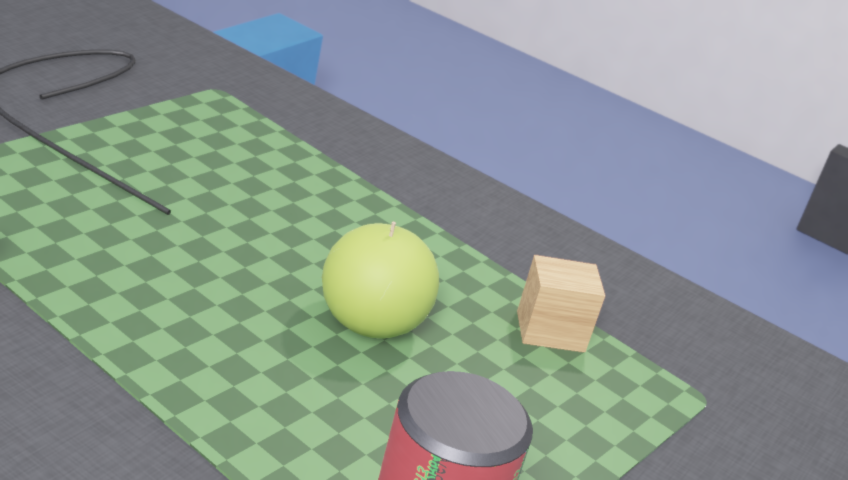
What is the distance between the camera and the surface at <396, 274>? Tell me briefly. Close to 757 millimeters.
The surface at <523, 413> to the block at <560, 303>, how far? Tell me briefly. Somewhere around 251 millimeters.
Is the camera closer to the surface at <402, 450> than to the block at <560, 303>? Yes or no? yes
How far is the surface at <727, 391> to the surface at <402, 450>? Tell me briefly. Somewhere around 361 millimeters.
